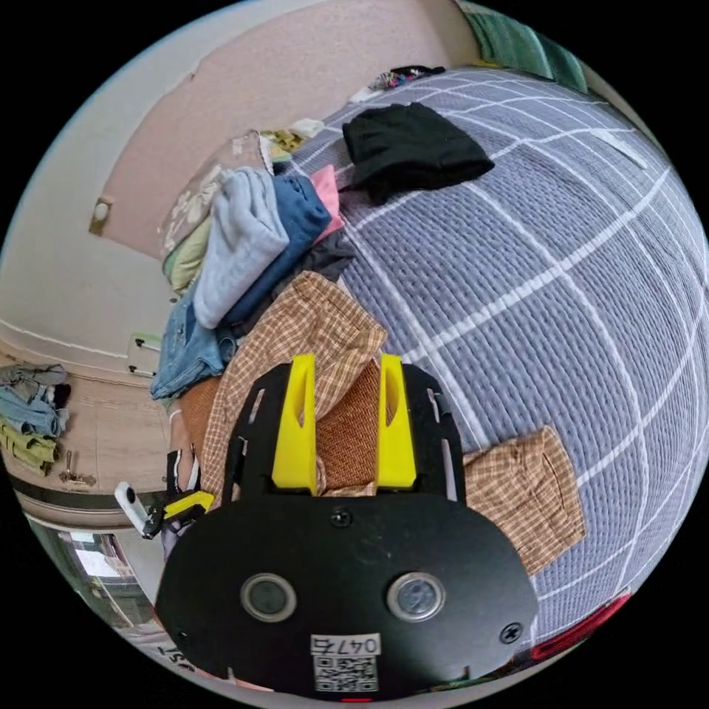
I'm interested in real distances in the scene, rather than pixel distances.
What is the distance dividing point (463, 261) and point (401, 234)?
0.080 metres

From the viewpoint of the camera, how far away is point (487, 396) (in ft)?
0.513

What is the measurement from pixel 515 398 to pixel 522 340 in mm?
50

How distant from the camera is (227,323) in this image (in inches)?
11.77

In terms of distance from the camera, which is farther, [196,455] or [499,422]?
[196,455]

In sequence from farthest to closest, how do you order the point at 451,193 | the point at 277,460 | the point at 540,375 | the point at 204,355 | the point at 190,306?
the point at 190,306 → the point at 204,355 → the point at 451,193 → the point at 540,375 → the point at 277,460

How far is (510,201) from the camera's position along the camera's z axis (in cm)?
15.6

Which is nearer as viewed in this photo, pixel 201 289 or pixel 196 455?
pixel 201 289

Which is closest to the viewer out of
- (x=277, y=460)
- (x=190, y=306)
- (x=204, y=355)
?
(x=277, y=460)

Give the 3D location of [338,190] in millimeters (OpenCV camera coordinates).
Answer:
(-33, -283, 282)

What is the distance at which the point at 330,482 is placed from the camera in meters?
0.218

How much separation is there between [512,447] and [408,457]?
0.471ft

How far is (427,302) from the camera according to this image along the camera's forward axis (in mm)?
190

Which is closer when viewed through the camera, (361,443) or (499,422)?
(499,422)

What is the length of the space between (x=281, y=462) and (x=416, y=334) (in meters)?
0.163

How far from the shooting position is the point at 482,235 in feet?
0.562

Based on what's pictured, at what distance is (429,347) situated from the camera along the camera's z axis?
0.184 meters

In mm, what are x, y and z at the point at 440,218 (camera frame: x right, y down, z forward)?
(94, -161, 195)

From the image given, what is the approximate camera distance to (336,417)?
0.226 m

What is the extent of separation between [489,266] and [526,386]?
4.60 inches

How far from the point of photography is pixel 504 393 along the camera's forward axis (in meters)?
0.150

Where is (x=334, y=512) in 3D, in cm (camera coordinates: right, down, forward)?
(-0.6, 4.0, 4.6)

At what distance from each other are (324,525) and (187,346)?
48.3 centimetres
